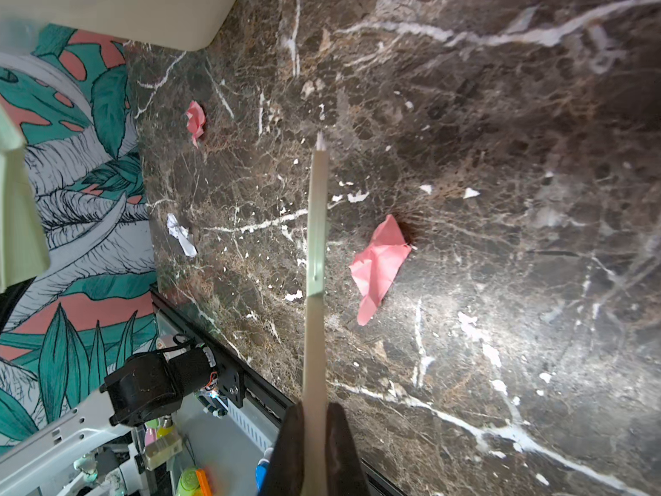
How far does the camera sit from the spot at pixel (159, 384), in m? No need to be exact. About 0.39 metres from the camera.
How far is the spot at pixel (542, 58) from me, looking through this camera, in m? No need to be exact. Around 0.16 metres.
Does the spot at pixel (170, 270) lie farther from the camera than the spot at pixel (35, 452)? yes
